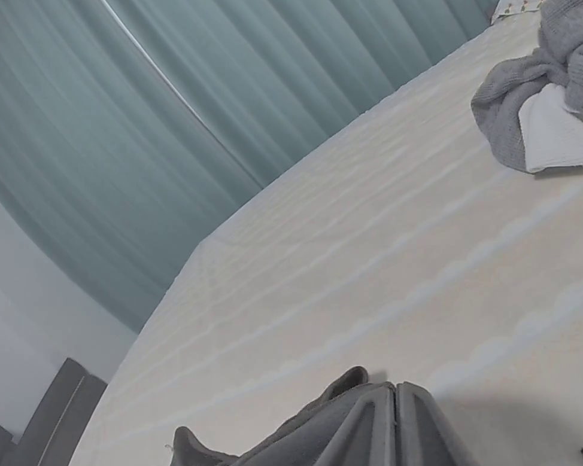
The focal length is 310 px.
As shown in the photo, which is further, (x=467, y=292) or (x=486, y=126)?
(x=486, y=126)

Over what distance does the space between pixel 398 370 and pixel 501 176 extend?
0.655 feet

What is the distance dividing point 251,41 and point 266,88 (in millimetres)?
216

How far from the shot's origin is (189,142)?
1.549m

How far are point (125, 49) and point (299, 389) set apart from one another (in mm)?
1698

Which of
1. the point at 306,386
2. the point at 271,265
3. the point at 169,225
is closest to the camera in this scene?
the point at 306,386

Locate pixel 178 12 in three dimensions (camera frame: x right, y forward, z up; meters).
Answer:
(-0.560, 1.231, 0.952)

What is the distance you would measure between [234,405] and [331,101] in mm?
1313

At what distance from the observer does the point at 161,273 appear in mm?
2043

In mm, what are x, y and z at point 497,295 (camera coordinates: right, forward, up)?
(127, 164, -41)

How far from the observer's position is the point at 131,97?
146.7 cm

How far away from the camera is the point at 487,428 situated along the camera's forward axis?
116 millimetres

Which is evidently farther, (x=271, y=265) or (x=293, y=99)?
(x=293, y=99)

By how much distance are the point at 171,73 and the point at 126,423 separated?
1398 millimetres

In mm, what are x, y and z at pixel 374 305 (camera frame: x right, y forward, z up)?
(68, 253, -62)

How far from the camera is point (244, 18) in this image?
3.986ft

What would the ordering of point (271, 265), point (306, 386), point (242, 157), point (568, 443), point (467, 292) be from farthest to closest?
1. point (242, 157)
2. point (271, 265)
3. point (306, 386)
4. point (467, 292)
5. point (568, 443)

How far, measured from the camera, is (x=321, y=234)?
1.499 feet

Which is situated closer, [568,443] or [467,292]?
[568,443]

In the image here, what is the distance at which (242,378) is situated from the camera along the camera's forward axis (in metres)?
0.328

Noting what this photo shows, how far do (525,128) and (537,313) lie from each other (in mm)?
169

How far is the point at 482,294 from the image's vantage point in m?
0.174

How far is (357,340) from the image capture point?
0.783ft
